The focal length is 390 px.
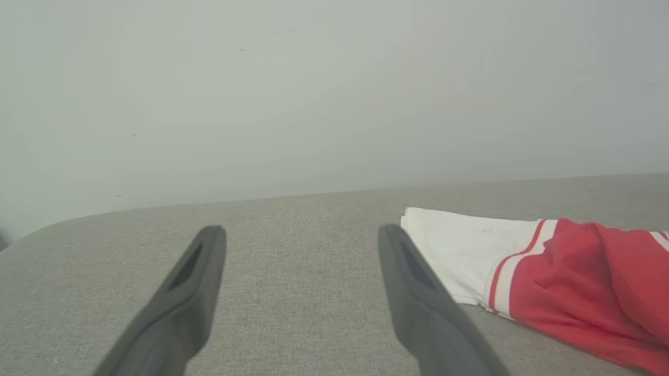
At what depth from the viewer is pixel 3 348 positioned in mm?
267

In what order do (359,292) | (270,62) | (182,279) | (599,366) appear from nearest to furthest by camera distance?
1. (182,279)
2. (599,366)
3. (359,292)
4. (270,62)

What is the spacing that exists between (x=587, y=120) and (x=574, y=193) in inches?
11.52

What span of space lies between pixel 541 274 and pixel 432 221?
0.443 ft

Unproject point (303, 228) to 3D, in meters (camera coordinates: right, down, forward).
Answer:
(-0.033, 0.042, 0.400)

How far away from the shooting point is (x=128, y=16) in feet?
1.868

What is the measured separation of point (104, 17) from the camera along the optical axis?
1.867 ft

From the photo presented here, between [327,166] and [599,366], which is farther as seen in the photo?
[327,166]

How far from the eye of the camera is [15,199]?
690 millimetres

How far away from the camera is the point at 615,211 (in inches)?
15.39

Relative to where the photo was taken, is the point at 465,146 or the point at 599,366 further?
the point at 465,146

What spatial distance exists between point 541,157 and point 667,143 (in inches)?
8.61

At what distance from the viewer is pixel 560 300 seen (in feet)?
0.808

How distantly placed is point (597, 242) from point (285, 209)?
30.6cm

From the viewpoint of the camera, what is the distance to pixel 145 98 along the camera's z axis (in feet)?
2.034

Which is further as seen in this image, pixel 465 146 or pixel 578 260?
pixel 465 146

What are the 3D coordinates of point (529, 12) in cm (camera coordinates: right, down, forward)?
(28.8, -26.0, 58.7)

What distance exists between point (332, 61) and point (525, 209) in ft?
1.173

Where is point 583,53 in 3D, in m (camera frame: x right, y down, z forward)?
(0.384, -0.209, 0.613)

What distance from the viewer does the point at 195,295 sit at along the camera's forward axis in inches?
3.11

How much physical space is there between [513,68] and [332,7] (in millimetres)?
297

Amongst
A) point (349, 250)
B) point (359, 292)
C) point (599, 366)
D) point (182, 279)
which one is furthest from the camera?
point (349, 250)

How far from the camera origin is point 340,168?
67.7cm
